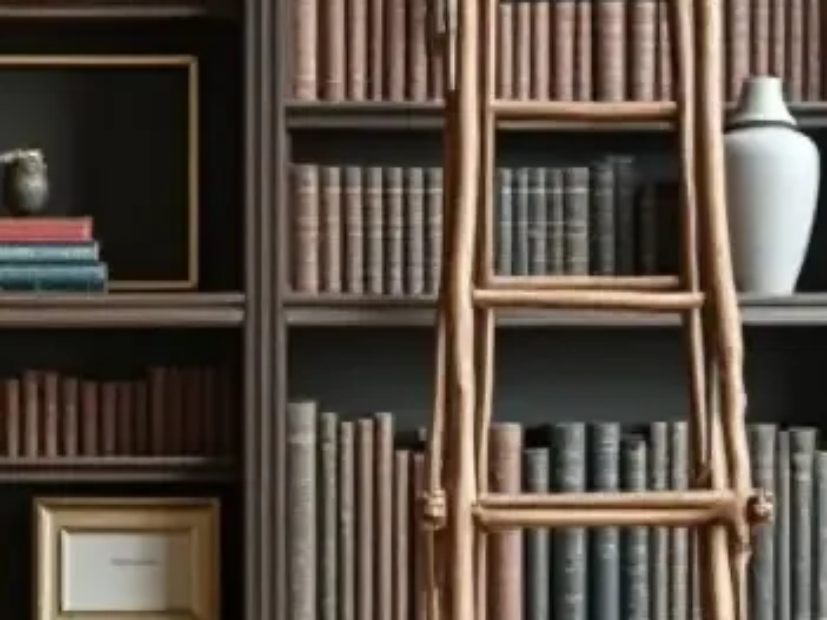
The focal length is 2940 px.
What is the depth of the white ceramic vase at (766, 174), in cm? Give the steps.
Edges: (770, 75), (770, 301)
Actual span ~ 32.1 cm
Span in the image = 301 - 75 = 226 px
Depth = focal length * actual span / span in the image = 2940 * 32.1 / 226 = 417.6 cm
